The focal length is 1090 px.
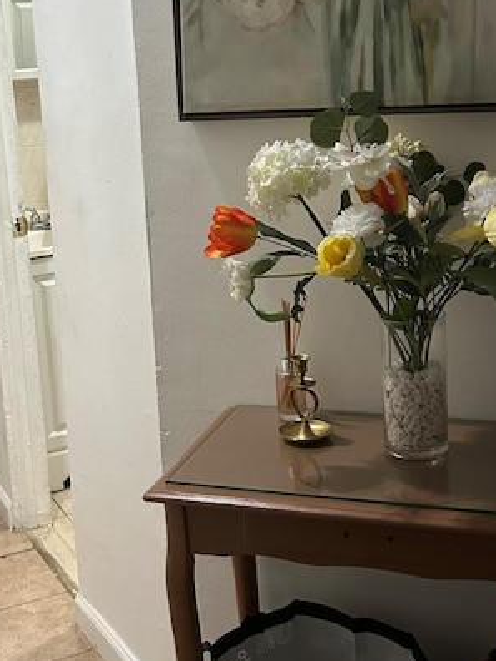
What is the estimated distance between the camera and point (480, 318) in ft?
6.25

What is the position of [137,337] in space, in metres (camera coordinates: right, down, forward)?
(-0.22, 0.01, 2.18)

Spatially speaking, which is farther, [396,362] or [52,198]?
[52,198]

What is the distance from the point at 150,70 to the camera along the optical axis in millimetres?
1958

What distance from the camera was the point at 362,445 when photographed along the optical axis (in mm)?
1867

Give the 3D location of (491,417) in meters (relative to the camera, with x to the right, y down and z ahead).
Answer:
(0.42, 0.15, 1.94)

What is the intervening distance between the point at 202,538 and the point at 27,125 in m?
1.94

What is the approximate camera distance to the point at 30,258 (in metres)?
3.17

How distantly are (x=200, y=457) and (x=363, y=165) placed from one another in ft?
1.87

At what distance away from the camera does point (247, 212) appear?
1.99 m

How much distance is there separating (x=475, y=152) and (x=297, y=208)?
33 cm

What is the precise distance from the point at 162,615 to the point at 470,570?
87 centimetres

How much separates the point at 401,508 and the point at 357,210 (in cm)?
45

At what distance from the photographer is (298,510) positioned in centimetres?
167

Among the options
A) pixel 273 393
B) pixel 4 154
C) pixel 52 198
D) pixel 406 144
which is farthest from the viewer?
pixel 4 154

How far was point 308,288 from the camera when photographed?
1.99 metres

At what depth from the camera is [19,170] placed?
9.88ft

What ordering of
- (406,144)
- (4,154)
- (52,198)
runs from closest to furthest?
(406,144)
(52,198)
(4,154)

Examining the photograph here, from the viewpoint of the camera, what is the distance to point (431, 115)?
182 cm

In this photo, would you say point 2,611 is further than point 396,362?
Yes

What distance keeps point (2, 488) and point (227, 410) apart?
152cm

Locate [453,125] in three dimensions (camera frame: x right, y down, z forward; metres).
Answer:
(0.34, -0.34, 1.82)

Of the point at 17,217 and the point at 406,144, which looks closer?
the point at 406,144
